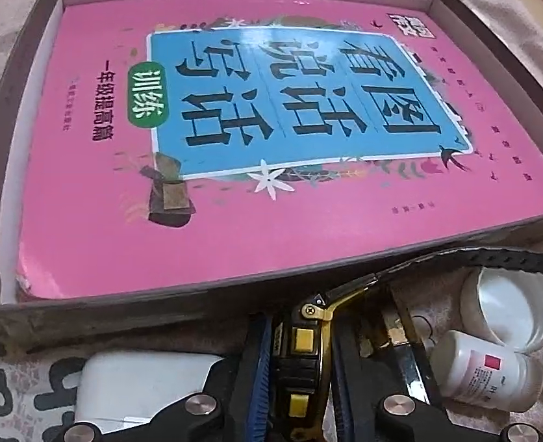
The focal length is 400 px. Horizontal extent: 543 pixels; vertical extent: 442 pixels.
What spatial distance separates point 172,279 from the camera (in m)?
0.138

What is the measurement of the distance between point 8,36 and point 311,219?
0.725ft

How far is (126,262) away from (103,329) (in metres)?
0.029

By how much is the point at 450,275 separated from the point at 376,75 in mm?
129

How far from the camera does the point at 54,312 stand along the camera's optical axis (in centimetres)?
10.1

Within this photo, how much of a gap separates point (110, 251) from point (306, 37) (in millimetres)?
177

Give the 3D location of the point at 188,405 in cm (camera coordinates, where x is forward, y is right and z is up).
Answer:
(7.9, -1.9, -4.0)

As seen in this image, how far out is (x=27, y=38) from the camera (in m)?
0.164

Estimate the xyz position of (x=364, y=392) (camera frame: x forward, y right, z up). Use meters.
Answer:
(0.082, 0.020, -0.038)

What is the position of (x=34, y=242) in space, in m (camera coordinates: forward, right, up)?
(0.133, -0.090, -0.008)

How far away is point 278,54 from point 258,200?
0.104 metres

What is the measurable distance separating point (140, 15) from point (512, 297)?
10.49 inches

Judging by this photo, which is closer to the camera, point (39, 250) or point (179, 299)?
point (179, 299)

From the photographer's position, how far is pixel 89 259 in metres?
0.136

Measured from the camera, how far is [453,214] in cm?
17.6

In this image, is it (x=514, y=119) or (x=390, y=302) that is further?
(x=514, y=119)

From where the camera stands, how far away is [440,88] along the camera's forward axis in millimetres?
233

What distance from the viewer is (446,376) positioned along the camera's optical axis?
0.131m

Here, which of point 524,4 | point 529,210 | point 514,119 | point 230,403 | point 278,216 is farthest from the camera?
point 524,4

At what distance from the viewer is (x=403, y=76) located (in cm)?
23.1

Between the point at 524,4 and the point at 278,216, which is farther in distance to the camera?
the point at 524,4

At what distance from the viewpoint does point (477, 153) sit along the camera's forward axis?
8.03 inches

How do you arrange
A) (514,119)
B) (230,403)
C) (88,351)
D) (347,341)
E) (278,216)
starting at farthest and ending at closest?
1. (514,119)
2. (278,216)
3. (88,351)
4. (347,341)
5. (230,403)
